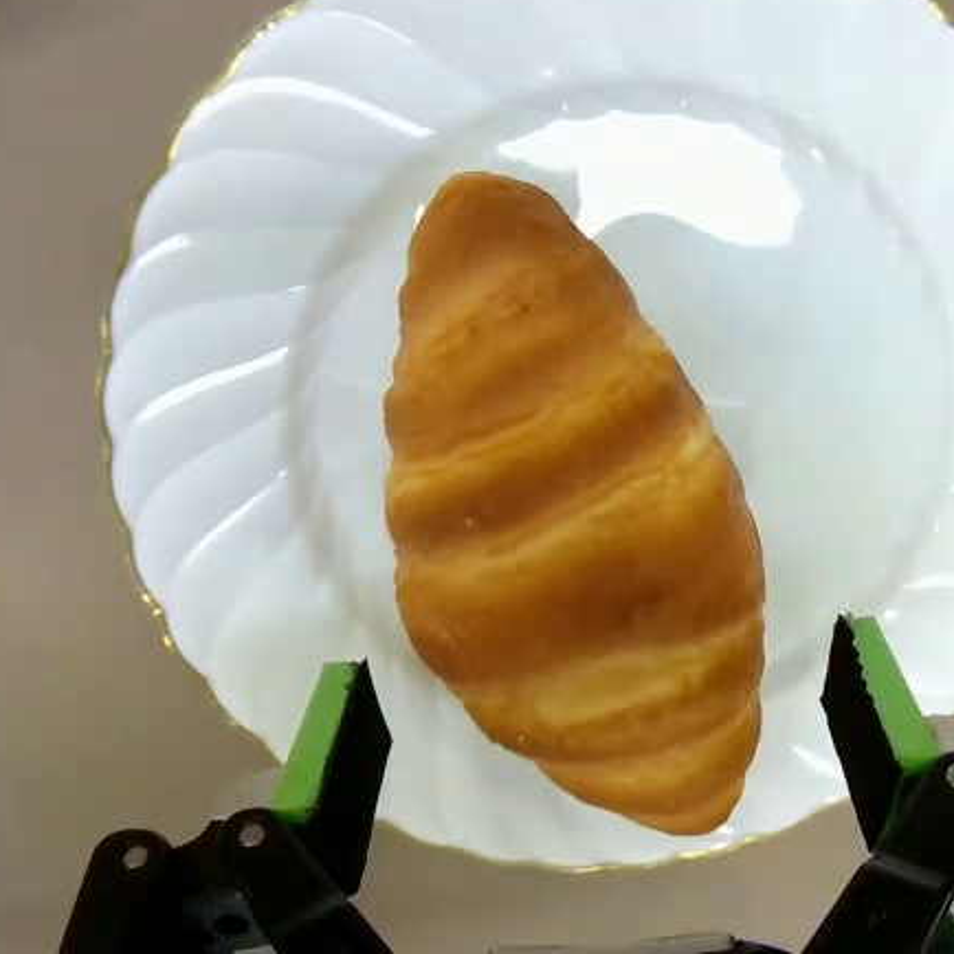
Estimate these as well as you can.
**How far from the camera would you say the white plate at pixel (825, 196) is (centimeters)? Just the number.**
15

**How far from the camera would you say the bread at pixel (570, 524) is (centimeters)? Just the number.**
13

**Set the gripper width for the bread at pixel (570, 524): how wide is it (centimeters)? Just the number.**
6

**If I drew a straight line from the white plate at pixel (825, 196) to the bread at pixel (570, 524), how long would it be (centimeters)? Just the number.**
9

